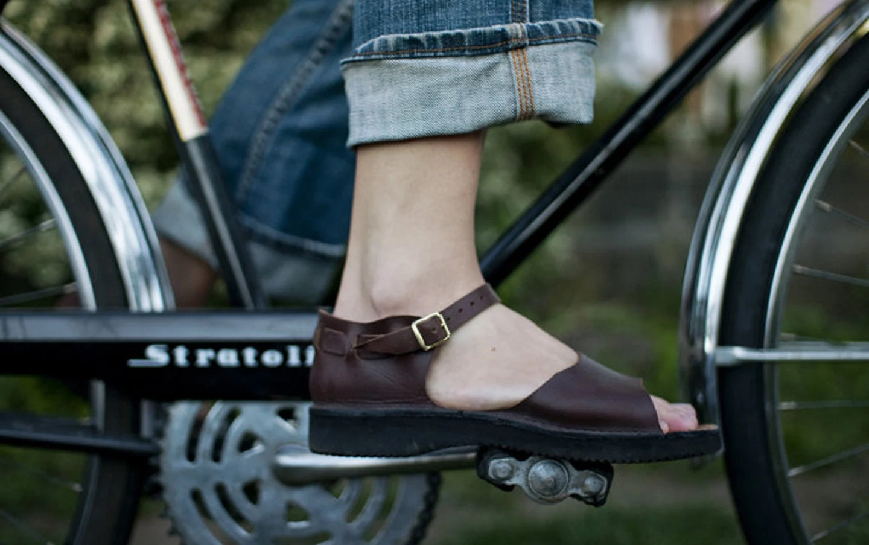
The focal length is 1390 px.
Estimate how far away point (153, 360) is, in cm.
99.3
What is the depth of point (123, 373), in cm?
99.8
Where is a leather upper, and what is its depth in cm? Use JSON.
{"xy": [407, 363], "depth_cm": 91.1}
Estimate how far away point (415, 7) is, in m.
0.876
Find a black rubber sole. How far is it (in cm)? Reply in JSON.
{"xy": [489, 431], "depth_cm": 90.4}
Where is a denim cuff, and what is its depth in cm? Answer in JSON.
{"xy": [470, 80], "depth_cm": 88.2}
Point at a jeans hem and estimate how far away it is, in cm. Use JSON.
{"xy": [477, 39], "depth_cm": 87.6}
